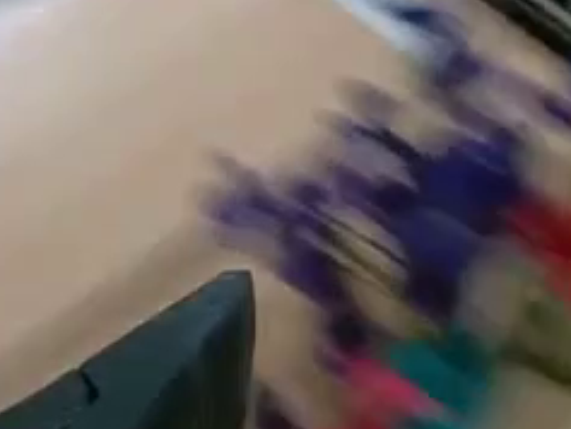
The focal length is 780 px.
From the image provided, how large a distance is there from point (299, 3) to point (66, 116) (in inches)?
6.18

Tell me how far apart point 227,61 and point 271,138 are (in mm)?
59

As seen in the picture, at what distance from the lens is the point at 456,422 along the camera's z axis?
442 millimetres

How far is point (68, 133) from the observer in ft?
1.350

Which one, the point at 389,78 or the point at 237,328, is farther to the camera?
the point at 389,78

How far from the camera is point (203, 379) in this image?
83 mm

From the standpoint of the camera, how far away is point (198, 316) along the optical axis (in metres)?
0.092

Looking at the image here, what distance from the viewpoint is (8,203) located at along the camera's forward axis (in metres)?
0.387

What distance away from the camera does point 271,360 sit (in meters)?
0.512

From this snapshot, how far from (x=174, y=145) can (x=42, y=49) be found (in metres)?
0.098

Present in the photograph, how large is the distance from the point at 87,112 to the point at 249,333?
0.341 m

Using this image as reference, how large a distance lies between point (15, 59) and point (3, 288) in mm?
138

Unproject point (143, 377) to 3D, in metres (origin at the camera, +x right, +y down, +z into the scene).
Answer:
(-0.013, 0.015, 0.076)

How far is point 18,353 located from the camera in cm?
34.9

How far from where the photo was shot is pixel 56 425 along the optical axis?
0.219 ft

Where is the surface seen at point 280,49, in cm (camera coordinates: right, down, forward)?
(-0.2, -9.7, 45.5)

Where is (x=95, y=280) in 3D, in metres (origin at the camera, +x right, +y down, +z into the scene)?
(-0.086, 0.030, 0.370)

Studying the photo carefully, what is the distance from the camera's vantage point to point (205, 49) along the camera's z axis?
45.1 cm

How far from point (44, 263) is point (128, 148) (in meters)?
0.075
